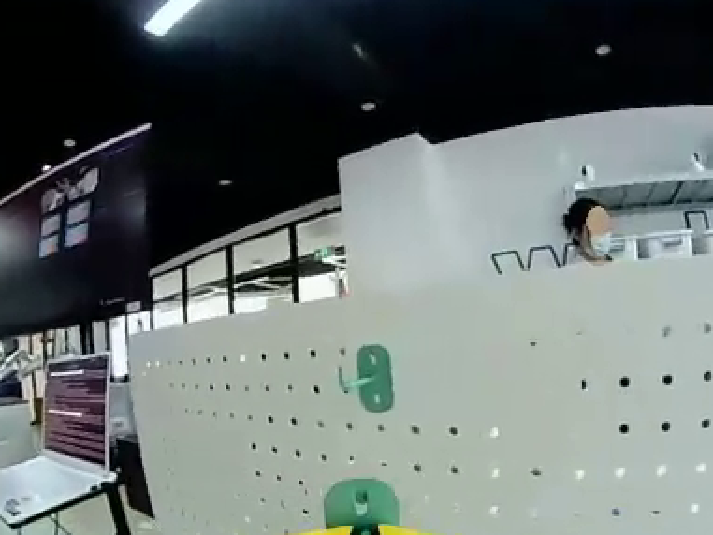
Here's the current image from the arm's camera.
Query: does the green hook at x=360, y=506 sit closer to the lens than the white pegboard at x=635, y=481 does
Result: Yes.
Query: Say whether the spot at x=371, y=406 is located less than 500mm from the camera that shot this.
Result: Yes.
Query: Tell me how much more distant the spot at x=429, y=199 is than the spot at x=141, y=169.
Result: Roughly 2172mm farther from the camera.
Query: How far is the spot at x=620, y=204 from where the picture was taken?
Result: That's 2058mm.
Query: Depth reading at the spot at x=234, y=524?
Result: Close to 317mm.
